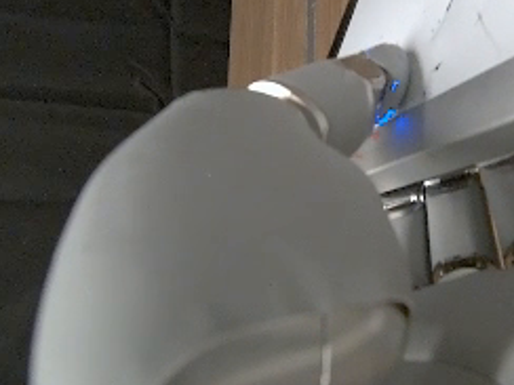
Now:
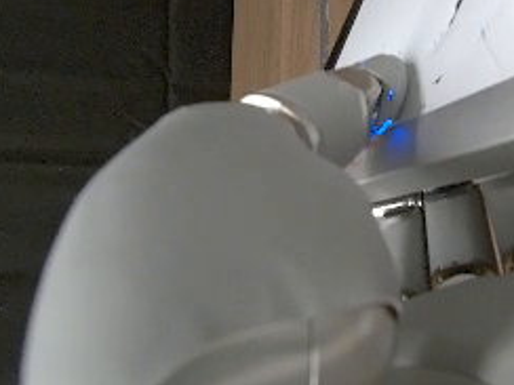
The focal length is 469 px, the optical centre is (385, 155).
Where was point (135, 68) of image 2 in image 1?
[137, 13]
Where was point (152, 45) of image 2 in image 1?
out of view
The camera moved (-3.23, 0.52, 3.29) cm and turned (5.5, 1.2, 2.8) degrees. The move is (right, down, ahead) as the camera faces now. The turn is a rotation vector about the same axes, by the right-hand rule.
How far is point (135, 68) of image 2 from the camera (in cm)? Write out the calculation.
Same point in image 1: (137, 13)
Lens distortion: small, but non-square pixels can throw off triangulation
Estimated depth ≈ 59.1 cm
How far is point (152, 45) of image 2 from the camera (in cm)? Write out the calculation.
Same point in image 1: out of view, so can't triangulate
Estimated depth ≈ 60.9 cm
